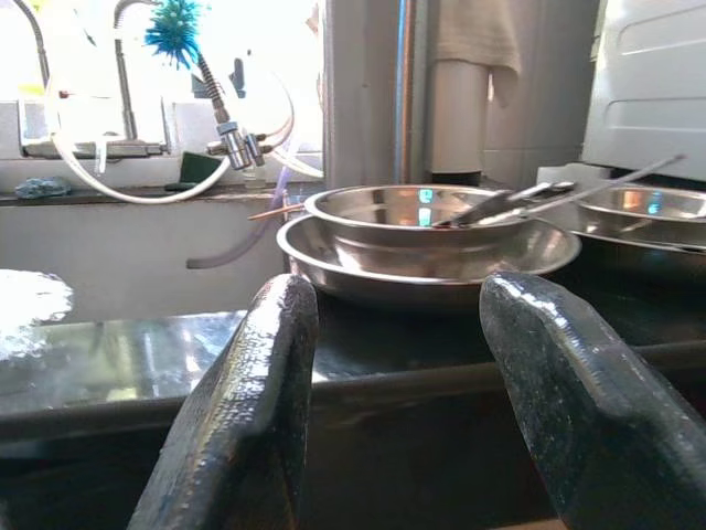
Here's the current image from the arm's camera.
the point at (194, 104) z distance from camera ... 0.64 meters.
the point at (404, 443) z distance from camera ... 0.20 meters.
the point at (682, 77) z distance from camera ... 0.46 meters.
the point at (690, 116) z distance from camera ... 0.45 meters.
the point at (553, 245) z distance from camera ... 0.25 meters.
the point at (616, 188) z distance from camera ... 0.36 meters.
